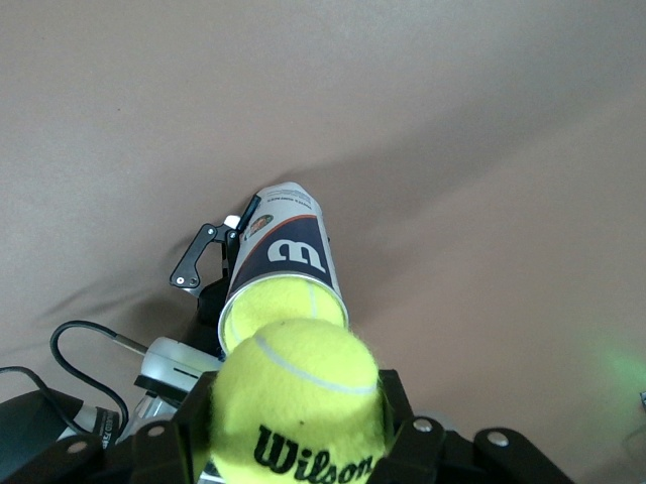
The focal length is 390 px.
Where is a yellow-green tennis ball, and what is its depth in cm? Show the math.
Position in the image: (281, 297)
Endpoints: (222, 321), (335, 295)
Size in pixels = √((335 - 222)² + (321 - 295)²) = 116 px
True size ≈ 6.5 cm
Depth = focal length × true size / size in pixels = 390 × 6.5 / 116 = 21.9 cm
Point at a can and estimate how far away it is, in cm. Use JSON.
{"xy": [284, 276], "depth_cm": 21.6}
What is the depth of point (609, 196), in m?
0.445
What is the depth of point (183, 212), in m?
0.407
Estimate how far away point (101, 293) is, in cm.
43.1
